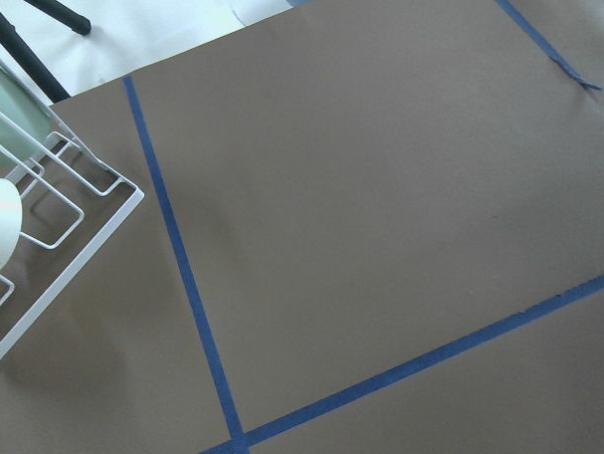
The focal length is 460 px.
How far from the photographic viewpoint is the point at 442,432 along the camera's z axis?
12.71 inches

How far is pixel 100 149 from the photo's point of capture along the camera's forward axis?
1.542ft

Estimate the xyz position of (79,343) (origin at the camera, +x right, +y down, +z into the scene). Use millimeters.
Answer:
(-186, 98, 385)

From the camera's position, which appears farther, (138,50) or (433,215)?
(138,50)

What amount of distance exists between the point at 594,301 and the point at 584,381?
0.062m

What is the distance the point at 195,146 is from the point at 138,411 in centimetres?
24.5

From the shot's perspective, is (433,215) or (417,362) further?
(433,215)

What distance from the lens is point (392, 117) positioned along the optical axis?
1.450 ft

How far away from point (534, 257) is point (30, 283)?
430 mm

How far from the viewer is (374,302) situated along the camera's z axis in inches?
14.53

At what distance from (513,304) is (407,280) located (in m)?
0.081

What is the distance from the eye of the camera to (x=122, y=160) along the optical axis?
0.460 meters

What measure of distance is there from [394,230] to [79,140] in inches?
12.16

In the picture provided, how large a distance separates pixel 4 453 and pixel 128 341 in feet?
0.404

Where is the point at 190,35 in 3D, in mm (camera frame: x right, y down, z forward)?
(-159, -274, 665)

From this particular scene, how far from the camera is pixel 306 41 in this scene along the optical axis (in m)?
0.498

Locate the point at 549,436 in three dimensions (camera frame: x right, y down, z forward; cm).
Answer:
(16.9, 14.3, 31.3)

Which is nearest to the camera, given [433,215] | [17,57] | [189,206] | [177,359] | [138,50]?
[177,359]

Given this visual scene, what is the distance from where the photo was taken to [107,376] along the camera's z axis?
370mm

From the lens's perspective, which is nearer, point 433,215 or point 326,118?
point 433,215

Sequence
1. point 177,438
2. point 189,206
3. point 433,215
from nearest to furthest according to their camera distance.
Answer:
1. point 177,438
2. point 433,215
3. point 189,206

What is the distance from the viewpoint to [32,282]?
0.412m

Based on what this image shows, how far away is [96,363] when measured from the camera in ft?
1.233
